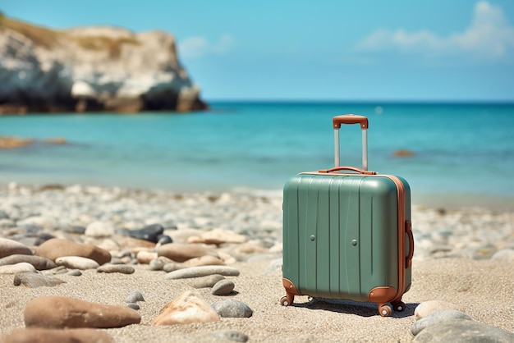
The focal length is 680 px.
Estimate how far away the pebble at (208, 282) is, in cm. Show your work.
Edges: (191, 285), (225, 277)
Physical size ≈ 22.3 cm
Size in the image = √((225 - 191)² + (285 - 277)²) = 35 px
Distance = focal length × physical size / size in the image = 680 × 22.3 / 35 = 433.3 cm
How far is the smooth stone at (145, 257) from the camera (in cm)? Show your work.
Edges: (136, 255), (157, 257)
Physical size ≈ 16.5 cm
Size in the image = √((157 - 136)² + (257 - 255)²) = 21 px
Distance = focal length × physical size / size in the image = 680 × 16.5 / 21 = 534.3 cm
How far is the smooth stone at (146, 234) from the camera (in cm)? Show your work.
Edges: (125, 230), (157, 238)
Physical size ≈ 31.4 cm
Size in the image = √((157 - 125)² + (238 - 230)²) = 33 px
Distance = focal length × physical size / size in the image = 680 × 31.4 / 33 = 647.0 cm
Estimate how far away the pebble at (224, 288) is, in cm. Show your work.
Edges: (212, 287), (234, 287)
Physical size ≈ 13.7 cm
Size in the image = 234 - 212 = 22 px
Distance = focal length × physical size / size in the image = 680 × 13.7 / 22 = 423.5 cm
